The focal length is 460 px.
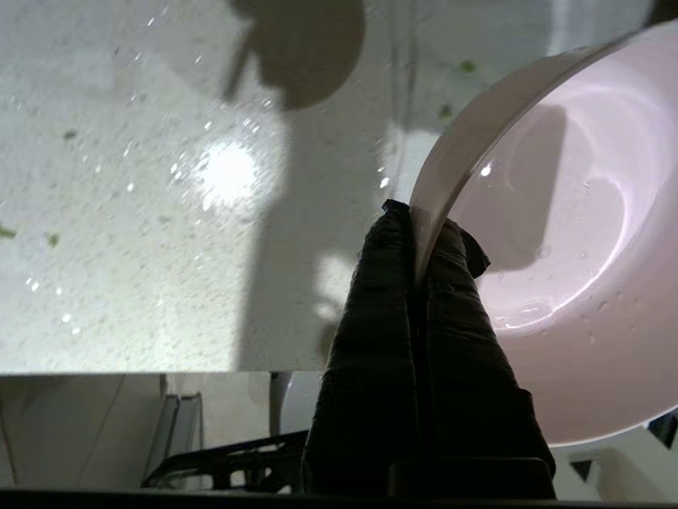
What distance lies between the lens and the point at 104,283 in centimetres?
36.0

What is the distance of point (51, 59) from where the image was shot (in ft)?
0.992

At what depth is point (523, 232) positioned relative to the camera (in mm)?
171

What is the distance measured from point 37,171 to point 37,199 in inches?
0.75

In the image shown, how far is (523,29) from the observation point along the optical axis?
33.9 cm

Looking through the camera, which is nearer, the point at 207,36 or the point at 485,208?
the point at 485,208

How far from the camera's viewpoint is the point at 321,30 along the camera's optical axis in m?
0.319

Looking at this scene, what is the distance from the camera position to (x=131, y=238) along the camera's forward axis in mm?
352

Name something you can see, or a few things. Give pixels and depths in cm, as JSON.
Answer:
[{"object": "bowl", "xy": [617, 211], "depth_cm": 16.8}]

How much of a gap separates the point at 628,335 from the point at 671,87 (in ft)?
0.294

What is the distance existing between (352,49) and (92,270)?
25.0 centimetres

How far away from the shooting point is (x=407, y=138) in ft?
1.171

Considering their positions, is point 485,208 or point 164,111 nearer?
point 485,208

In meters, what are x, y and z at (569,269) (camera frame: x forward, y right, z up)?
(0.178, 0.091, -0.006)

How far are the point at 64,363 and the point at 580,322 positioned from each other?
0.377 m

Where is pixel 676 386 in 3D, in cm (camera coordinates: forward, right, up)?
(15.7, 12.1, -4.7)

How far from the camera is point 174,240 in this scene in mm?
358
